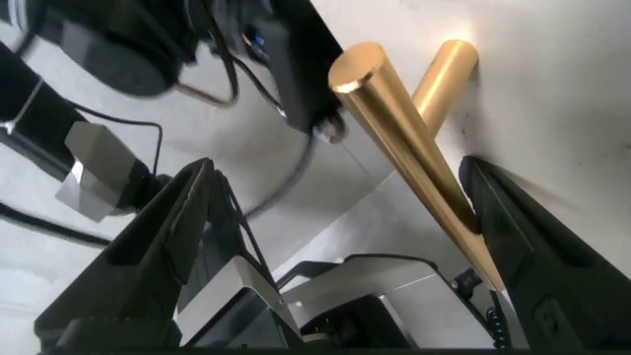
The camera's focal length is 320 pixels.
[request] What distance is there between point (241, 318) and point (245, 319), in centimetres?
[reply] About 0.6cm.
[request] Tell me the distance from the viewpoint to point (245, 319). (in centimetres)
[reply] Looks like 35.5cm.
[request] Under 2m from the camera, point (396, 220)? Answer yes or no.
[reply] Yes
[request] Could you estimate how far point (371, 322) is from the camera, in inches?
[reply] Its depth is about 20.9in.
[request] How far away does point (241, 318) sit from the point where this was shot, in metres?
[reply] It's about 0.355m away.
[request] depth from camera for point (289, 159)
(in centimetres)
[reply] Its depth is about 75.8cm.
